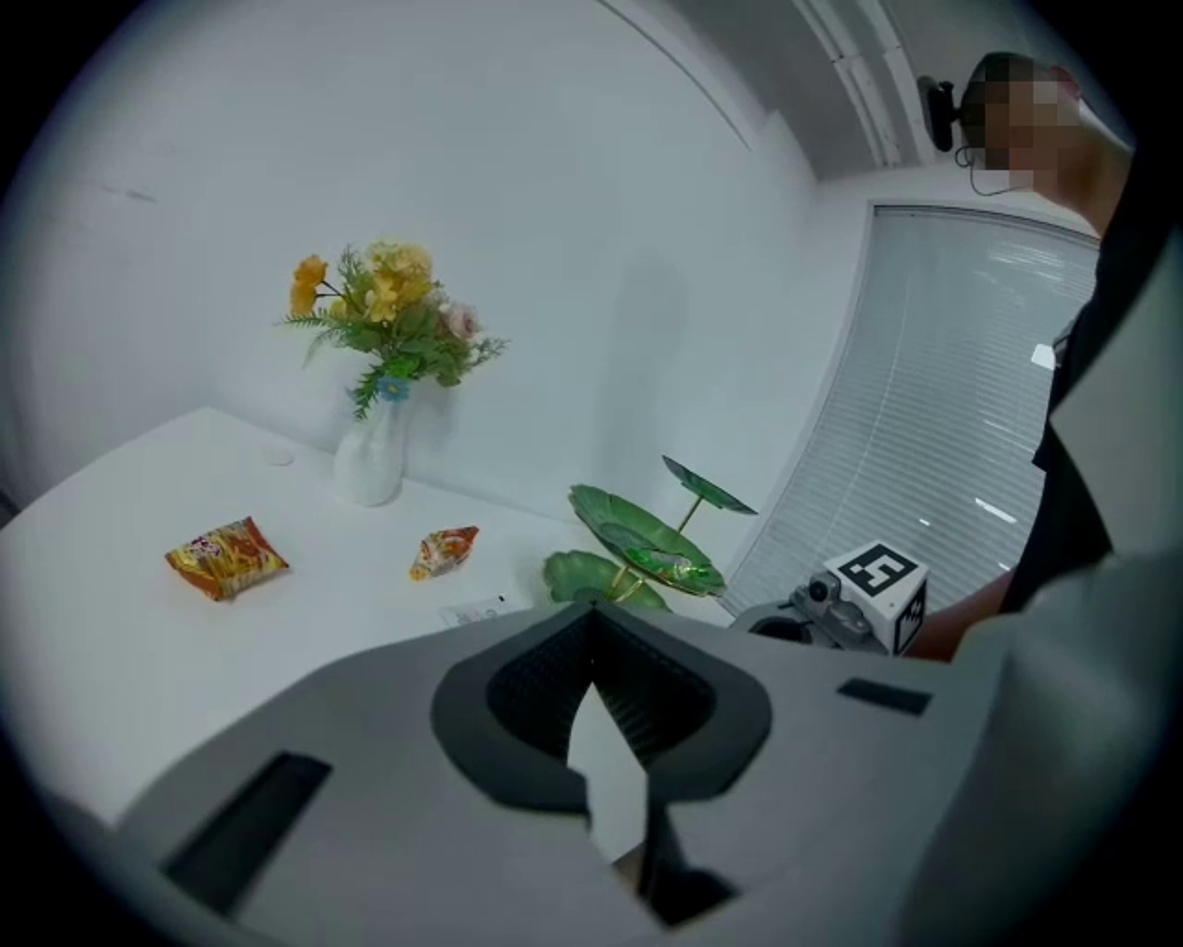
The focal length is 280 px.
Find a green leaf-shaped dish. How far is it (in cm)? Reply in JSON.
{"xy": [668, 561], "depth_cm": 25.8}
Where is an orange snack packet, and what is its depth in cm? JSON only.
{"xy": [446, 550], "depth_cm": 31.2}
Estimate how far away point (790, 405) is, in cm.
70.3
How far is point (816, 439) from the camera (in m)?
0.667
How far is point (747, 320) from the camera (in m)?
0.601
